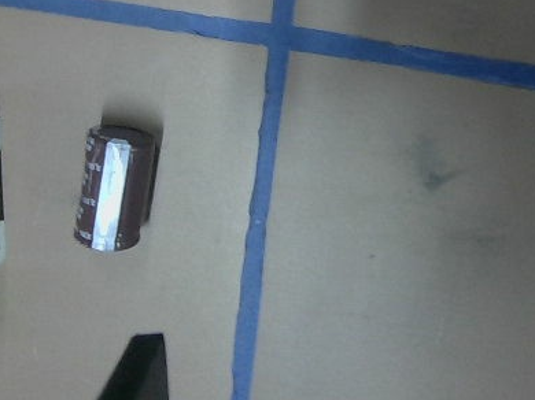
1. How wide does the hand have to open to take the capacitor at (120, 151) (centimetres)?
I'd estimate 3 centimetres.
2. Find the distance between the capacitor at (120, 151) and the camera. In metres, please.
0.27 metres or so.
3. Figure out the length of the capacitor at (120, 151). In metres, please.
0.06 metres.
